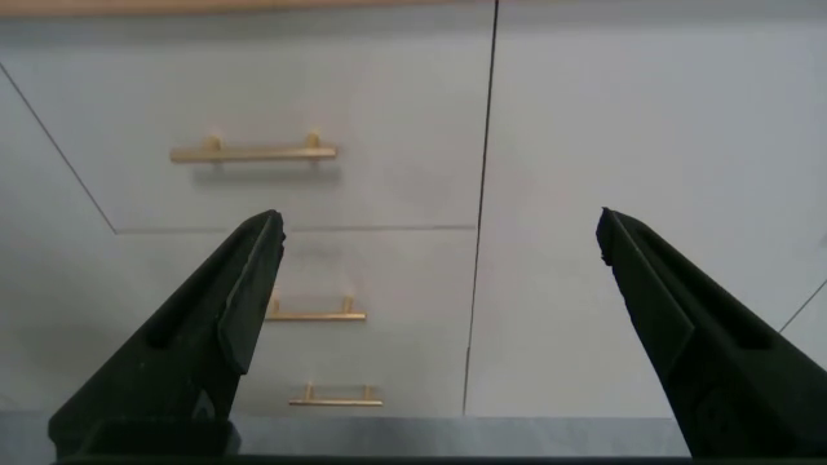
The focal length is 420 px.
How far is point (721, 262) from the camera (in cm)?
45.3
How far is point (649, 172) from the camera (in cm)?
37.5
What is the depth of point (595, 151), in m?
0.364
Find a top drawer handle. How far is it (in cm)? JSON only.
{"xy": [213, 154], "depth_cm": 35.0}
